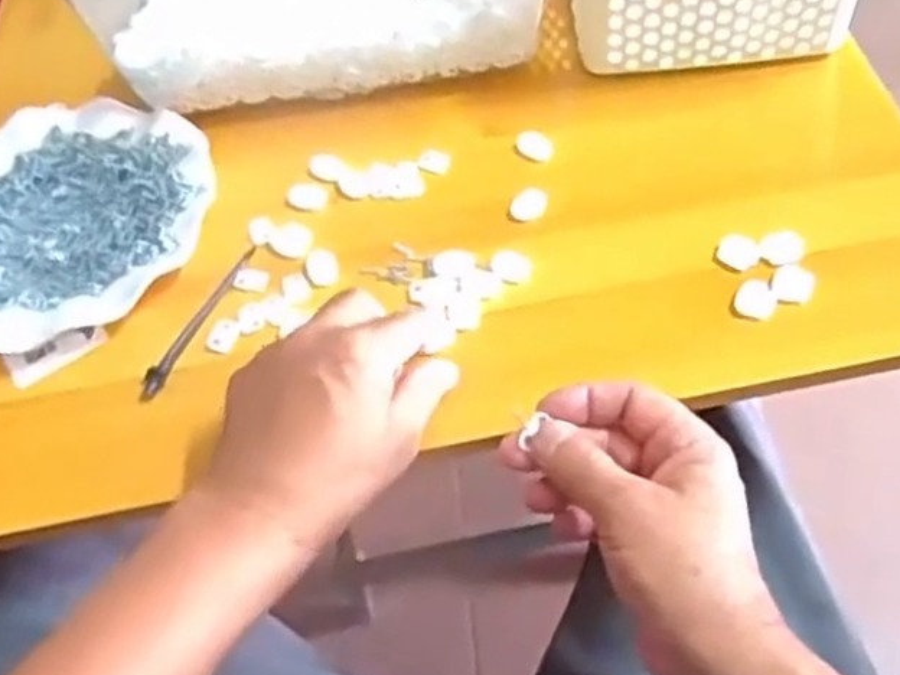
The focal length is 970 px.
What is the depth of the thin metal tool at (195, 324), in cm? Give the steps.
Edge pixels: (252, 246), (142, 401)
Real size across the line of sight ≈ 10.5 cm
Size in the image = sqrt((252 - 142)^2 + (401 - 246)^2) = 190 px
Depth = focal length * real size / size in the image = 970 * 10.5 / 190 = 53.6 cm
